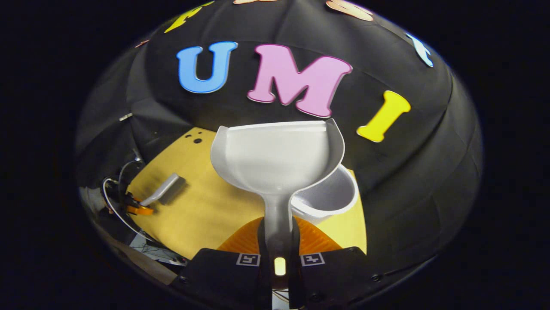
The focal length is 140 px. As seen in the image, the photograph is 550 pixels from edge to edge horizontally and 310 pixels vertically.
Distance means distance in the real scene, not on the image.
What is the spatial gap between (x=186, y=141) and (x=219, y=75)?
1.472ft

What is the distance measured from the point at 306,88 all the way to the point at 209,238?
0.644m

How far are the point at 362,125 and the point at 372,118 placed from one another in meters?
0.056

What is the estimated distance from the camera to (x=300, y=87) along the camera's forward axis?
419 mm

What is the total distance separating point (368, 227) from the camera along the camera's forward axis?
47.1 cm

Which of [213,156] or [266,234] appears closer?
[266,234]

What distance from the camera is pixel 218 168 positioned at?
0.507ft

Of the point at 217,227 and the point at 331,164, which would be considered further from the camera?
the point at 217,227

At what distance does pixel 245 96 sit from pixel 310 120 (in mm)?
291

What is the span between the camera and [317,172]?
16.4cm

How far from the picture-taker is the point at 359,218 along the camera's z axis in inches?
18.07

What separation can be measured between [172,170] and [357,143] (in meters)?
0.833

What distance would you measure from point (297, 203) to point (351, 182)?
16.8 centimetres

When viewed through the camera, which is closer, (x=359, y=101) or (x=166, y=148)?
(x=359, y=101)

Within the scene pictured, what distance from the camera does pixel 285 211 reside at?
120 mm

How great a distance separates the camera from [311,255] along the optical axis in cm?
6.3

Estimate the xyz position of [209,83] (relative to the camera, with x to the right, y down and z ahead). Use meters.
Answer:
(-0.296, -0.376, 0.472)

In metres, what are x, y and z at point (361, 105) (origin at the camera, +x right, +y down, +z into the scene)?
(0.307, -0.215, 0.390)

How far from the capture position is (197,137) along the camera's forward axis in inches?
27.54

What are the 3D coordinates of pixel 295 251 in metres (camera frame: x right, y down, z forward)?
(0.014, 0.074, 0.075)

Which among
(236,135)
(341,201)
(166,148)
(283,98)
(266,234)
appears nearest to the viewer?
(266,234)

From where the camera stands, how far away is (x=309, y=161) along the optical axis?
0.564 ft

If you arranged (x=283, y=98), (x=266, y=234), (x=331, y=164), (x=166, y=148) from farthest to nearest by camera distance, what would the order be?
(x=166, y=148), (x=283, y=98), (x=331, y=164), (x=266, y=234)
